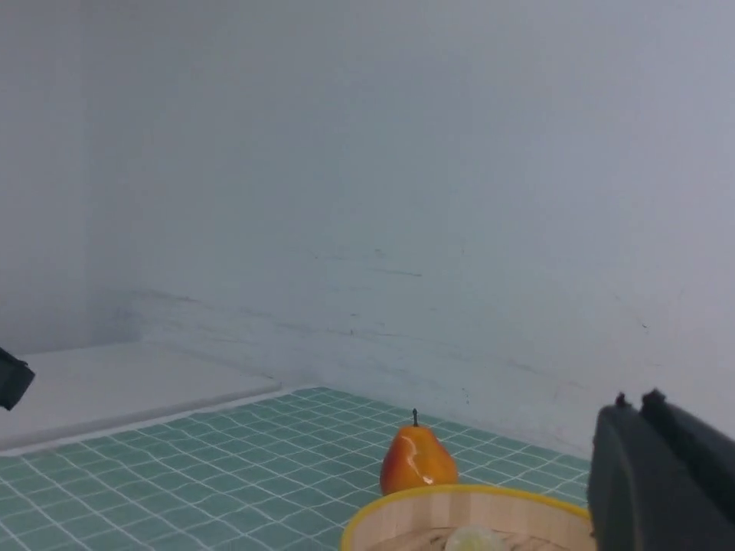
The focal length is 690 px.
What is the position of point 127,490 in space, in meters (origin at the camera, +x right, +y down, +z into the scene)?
(-0.211, 0.189, 0.604)

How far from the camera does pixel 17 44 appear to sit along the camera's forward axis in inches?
44.85

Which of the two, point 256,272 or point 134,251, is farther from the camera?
point 134,251

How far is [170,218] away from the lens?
1.13m

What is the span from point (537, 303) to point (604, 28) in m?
0.29

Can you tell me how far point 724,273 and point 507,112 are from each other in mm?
274

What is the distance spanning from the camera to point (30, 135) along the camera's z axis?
1.17 metres

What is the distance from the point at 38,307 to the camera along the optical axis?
120.6 centimetres

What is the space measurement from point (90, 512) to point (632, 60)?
641mm

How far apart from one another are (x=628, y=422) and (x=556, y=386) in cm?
67.9

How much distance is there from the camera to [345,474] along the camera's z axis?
0.65m

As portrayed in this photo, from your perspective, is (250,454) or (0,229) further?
(0,229)

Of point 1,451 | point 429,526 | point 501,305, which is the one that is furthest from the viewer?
point 501,305

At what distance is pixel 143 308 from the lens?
46.94 inches

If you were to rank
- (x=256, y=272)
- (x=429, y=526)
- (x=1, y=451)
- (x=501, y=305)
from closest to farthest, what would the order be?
(x=429, y=526)
(x=1, y=451)
(x=501, y=305)
(x=256, y=272)

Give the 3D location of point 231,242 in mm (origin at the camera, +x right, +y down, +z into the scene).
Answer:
(-206, -51, 1049)

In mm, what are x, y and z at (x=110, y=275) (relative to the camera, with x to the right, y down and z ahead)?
(-461, -1, 1238)

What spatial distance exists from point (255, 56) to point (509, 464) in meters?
0.65

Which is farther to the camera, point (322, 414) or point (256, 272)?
point (256, 272)

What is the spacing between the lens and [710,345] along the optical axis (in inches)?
26.36

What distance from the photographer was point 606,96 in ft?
2.31

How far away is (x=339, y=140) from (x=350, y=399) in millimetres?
340

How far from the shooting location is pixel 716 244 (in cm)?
65.6
